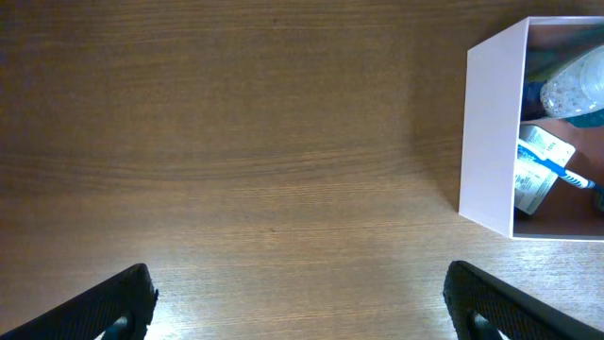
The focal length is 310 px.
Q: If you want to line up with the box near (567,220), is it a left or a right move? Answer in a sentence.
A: Relative to the end effector, the box near (567,220) falls on the right.
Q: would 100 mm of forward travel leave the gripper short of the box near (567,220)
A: Yes
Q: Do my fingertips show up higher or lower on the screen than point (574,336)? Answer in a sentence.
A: In the image, the fingertips appear higher than point (574,336).
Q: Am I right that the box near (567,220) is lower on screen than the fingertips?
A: No.
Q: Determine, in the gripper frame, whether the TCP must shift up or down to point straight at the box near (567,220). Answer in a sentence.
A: In the gripper's own frame, the vertical direction toward the box near (567,220) is down.
